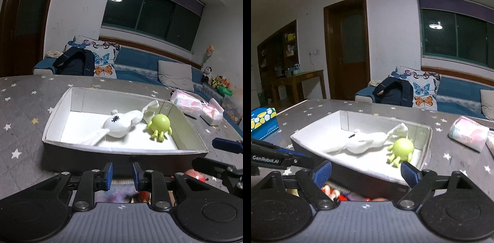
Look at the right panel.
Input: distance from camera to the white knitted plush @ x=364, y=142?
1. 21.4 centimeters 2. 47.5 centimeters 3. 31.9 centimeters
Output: 3.
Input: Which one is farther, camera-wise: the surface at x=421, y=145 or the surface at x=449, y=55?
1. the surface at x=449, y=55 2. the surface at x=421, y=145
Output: 1.
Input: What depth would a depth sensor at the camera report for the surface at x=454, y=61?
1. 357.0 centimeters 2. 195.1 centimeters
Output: 2.
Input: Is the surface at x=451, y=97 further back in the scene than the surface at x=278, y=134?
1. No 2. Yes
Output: 2.
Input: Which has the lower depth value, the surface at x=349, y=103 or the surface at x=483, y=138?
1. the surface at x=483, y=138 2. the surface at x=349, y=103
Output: 1.
